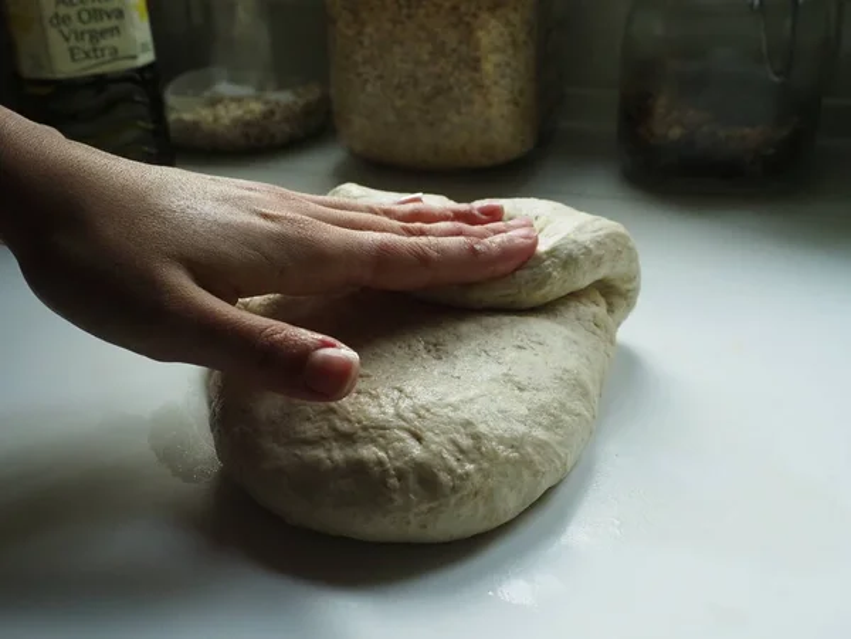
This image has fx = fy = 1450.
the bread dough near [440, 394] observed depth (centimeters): 61.0
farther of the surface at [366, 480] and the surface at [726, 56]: surface at [726, 56]
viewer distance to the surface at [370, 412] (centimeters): 59.7
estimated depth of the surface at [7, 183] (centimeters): 61.4
